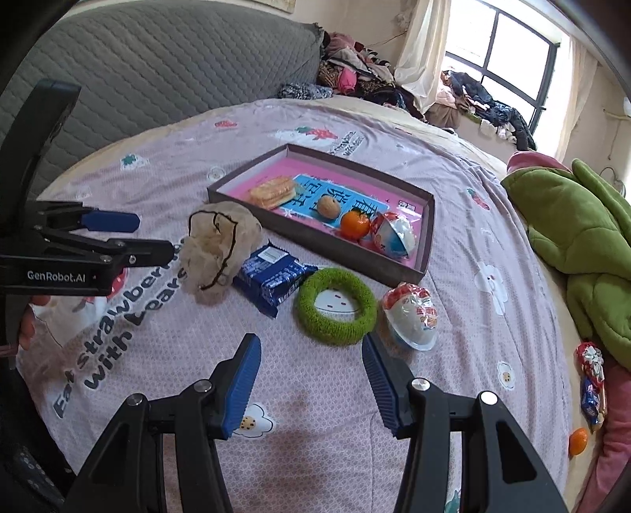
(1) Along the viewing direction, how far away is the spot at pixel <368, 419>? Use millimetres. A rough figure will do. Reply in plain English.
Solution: Along the camera's viewing axis, the spot at pixel <368, 419> is 161 millimetres out.
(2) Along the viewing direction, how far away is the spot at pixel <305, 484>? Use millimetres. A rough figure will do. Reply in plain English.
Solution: Along the camera's viewing axis, the spot at pixel <305, 484> is 121 millimetres out.
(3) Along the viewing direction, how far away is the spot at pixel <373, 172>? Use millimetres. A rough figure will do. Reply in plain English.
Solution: Along the camera's viewing axis, the spot at pixel <373, 172> is 409 millimetres out.
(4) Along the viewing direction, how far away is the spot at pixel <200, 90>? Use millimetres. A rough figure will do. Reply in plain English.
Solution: Along the camera's viewing axis, the spot at pixel <200, 90> is 663 millimetres out.
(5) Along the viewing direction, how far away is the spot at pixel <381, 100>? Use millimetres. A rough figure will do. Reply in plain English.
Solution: Along the camera's viewing axis, the spot at pixel <381, 100> is 1463 millimetres out.
